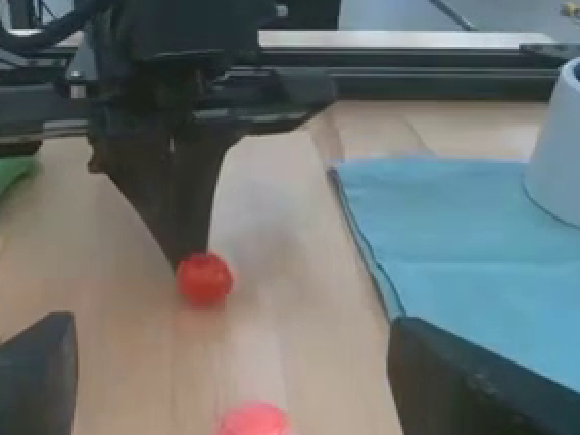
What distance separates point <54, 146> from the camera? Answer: about 0.446 metres
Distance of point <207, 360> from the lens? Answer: about 0.283 metres
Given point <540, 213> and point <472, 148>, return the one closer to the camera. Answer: point <540, 213>
